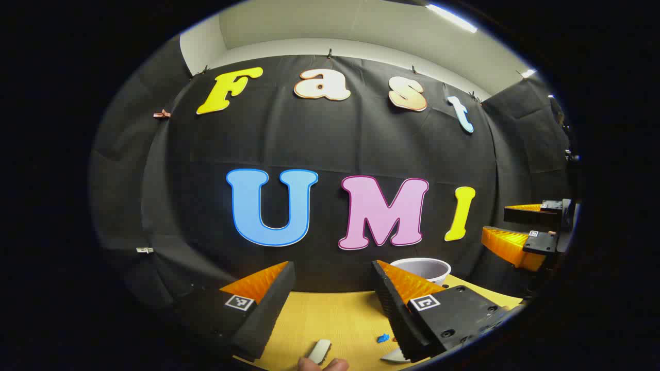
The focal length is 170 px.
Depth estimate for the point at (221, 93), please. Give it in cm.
55.4
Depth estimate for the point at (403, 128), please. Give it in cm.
60.6
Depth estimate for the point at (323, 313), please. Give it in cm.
45.4
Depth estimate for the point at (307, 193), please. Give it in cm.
56.0
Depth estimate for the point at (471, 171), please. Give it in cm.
61.5
